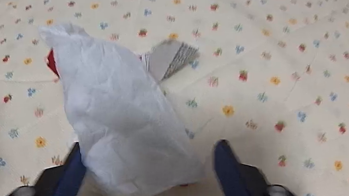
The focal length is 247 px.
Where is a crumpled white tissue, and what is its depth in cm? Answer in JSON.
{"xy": [117, 114], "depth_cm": 10.8}
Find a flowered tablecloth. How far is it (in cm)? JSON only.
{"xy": [290, 54], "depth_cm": 18.2}
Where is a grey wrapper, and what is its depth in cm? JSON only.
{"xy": [175, 58], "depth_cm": 16.3}
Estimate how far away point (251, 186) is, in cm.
7.8
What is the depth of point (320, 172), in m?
0.121
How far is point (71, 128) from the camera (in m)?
0.151
